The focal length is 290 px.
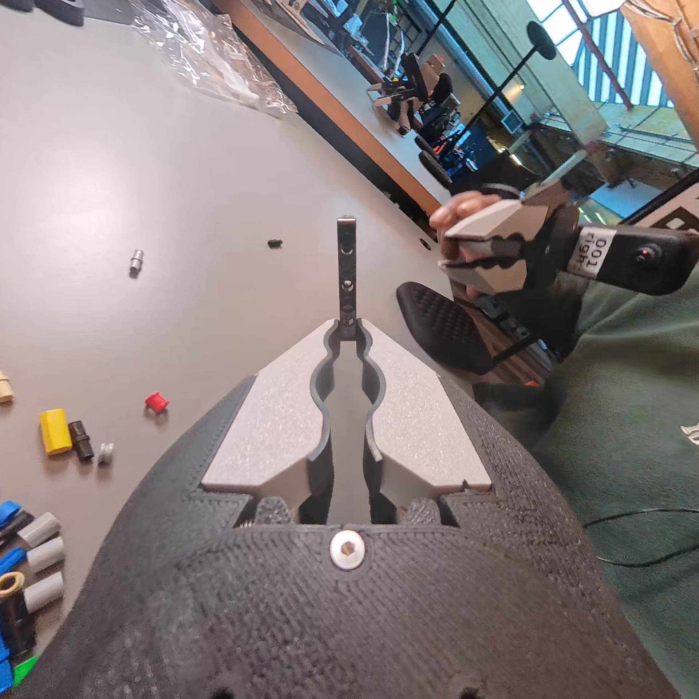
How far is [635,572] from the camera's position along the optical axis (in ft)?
0.631

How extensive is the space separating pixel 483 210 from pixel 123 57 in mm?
393

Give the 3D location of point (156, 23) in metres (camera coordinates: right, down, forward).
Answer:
(-0.233, -0.394, 0.354)

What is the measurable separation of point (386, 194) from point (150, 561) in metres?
0.747

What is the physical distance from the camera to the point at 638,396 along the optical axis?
25.0 cm

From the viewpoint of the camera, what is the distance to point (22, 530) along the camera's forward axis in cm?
9.5

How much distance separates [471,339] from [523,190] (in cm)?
86.4

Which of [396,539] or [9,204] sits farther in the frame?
[9,204]

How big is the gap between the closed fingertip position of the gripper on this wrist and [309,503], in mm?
103

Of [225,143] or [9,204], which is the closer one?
[9,204]

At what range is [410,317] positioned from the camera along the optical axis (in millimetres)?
362

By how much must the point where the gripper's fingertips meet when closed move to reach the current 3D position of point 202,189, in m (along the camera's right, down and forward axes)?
(-0.131, -0.128, 0.109)

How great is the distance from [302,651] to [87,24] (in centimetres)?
50.9

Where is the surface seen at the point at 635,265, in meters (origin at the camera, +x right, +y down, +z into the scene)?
(0.221, -0.065, 0.226)

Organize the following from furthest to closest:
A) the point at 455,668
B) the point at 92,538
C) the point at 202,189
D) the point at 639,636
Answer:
the point at 202,189 > the point at 639,636 > the point at 92,538 > the point at 455,668

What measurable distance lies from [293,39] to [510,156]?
3.047 ft

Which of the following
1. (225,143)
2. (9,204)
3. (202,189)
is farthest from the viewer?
(225,143)

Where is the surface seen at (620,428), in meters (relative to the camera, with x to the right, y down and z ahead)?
(0.223, 0.065, 0.241)

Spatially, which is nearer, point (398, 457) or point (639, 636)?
point (398, 457)

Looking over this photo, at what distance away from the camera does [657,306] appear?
293mm

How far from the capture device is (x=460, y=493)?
0.063 meters

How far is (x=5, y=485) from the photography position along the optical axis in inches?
4.03

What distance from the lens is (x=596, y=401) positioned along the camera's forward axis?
0.888 ft

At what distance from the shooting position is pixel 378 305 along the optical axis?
13.63 inches

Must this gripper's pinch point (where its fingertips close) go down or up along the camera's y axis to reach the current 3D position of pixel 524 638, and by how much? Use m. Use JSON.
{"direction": "down", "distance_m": 0.055}

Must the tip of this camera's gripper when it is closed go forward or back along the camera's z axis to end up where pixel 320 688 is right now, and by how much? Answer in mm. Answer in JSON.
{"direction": "back", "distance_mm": 116}

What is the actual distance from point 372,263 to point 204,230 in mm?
225
